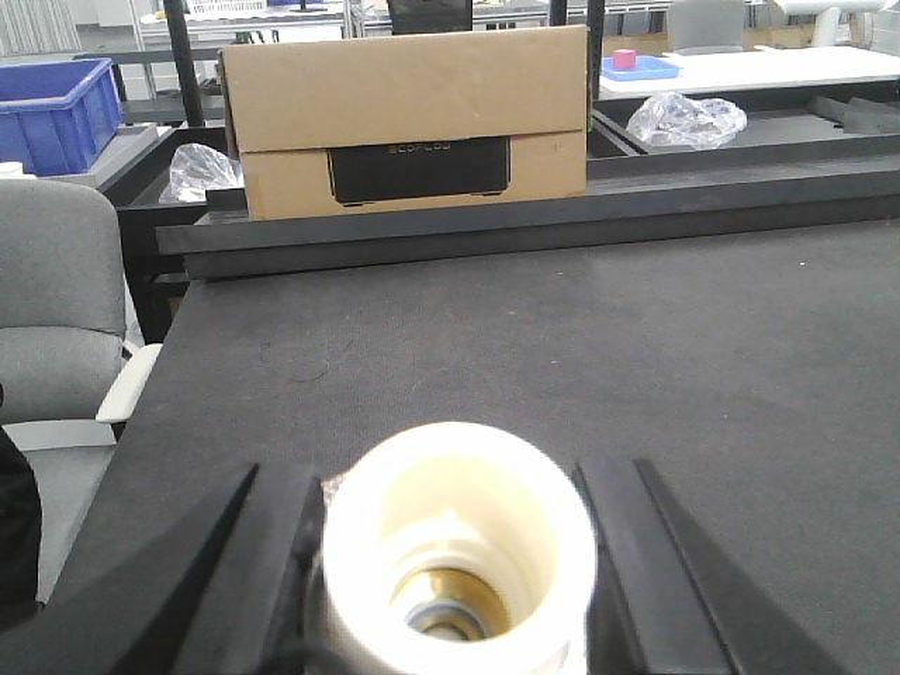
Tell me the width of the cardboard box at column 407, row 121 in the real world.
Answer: 0.219 m
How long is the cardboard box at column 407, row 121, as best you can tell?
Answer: 0.467 m
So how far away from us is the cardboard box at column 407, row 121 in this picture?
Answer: 0.901 m
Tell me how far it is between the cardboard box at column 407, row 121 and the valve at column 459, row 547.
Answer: 0.841 m
